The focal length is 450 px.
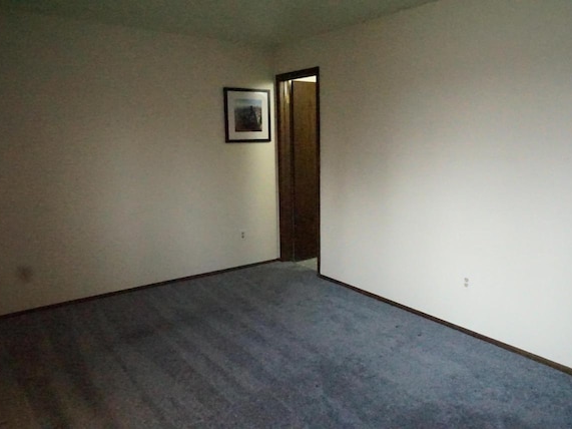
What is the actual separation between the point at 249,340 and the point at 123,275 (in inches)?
65.2

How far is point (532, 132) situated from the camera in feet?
8.90

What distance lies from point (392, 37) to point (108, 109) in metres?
2.49

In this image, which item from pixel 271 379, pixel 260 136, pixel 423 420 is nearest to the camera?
pixel 423 420

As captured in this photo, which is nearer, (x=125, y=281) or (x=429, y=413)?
(x=429, y=413)

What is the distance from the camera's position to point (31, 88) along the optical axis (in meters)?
3.60

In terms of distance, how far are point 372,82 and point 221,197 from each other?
195cm

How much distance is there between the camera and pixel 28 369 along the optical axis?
2.88 m

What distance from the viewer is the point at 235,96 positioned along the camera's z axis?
15.2 feet

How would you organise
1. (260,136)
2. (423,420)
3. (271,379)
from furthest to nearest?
(260,136)
(271,379)
(423,420)

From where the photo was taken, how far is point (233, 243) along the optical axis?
4895 millimetres

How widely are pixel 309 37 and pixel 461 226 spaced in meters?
2.38

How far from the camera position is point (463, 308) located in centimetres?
328

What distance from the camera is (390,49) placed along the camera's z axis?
358 cm

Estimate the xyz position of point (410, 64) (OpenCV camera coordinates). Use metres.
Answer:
(0.97, -1.16, 3.44)

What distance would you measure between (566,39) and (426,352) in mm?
2096

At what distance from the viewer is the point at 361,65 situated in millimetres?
3857

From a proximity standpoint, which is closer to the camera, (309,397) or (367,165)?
(309,397)

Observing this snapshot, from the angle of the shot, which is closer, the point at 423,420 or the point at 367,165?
the point at 423,420

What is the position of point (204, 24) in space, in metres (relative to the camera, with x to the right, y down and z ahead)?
(-0.70, -1.64, 3.86)

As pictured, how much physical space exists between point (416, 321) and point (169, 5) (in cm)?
305

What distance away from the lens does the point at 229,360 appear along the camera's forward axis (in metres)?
2.94

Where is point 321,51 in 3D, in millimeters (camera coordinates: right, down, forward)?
(337, -1556, 4250)
